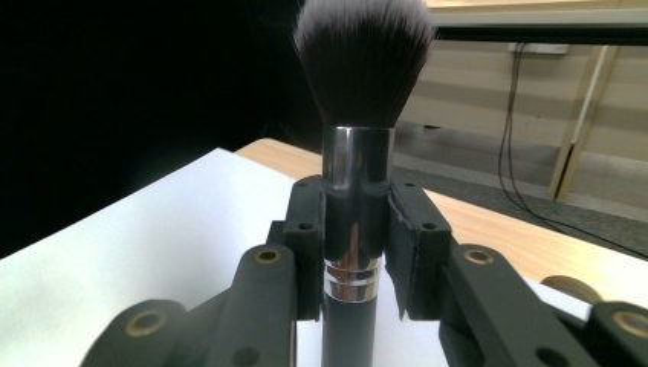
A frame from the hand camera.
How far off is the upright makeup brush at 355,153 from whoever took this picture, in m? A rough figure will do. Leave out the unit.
0.07

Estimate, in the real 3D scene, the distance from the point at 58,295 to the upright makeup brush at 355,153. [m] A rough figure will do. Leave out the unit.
0.42

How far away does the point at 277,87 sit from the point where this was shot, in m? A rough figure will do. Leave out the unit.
1.48

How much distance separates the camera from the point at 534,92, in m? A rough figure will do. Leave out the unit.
1.20

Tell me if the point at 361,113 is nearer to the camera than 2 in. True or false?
False

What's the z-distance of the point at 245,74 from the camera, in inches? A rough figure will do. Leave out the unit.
57

